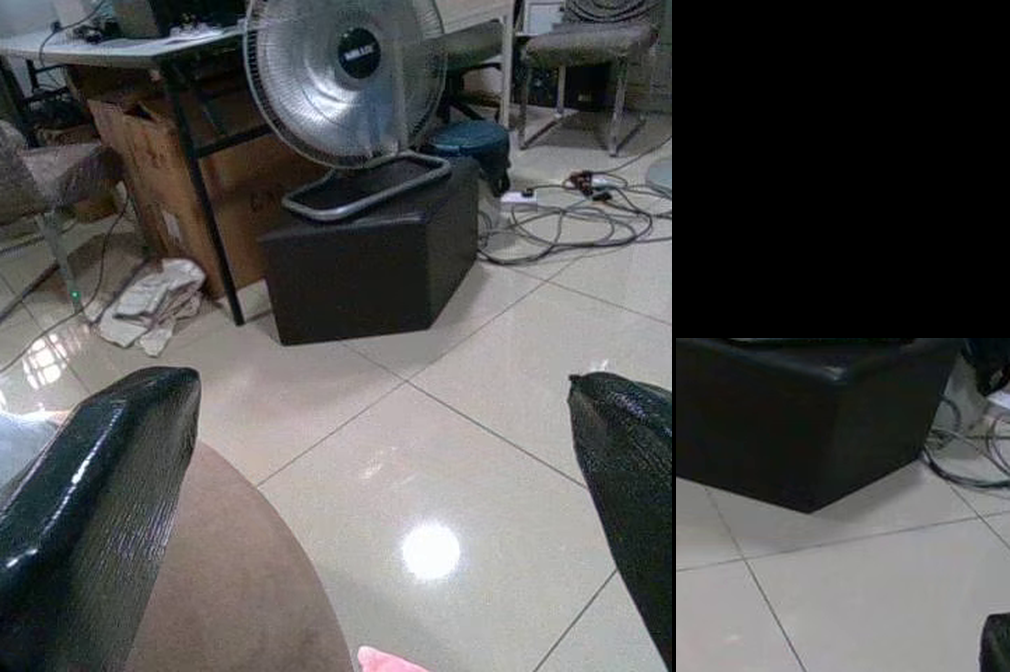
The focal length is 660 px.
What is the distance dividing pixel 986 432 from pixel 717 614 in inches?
32.86

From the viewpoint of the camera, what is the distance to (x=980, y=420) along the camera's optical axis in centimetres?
158.3

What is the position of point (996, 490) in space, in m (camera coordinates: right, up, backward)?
(0.308, 0.025, -1.437)

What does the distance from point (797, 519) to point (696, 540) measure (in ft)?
0.670

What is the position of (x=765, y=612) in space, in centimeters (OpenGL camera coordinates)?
(-12.4, -17.5, -104.8)

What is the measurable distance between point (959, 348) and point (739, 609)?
66.4 cm

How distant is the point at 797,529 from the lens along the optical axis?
1223 mm

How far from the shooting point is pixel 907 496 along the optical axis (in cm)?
136.4

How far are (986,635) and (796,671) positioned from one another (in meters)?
0.900

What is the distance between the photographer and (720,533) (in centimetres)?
117.4

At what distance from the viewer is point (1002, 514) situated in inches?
54.06

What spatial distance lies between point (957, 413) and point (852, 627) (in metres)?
0.633

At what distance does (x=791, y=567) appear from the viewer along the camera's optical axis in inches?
44.86

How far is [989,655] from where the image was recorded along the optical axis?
10.3cm

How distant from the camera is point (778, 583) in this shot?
1105mm

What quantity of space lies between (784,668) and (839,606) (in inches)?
6.51

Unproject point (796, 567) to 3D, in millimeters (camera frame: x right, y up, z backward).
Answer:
(-81, -110, -1142)

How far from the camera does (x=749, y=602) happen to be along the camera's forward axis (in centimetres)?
105.9
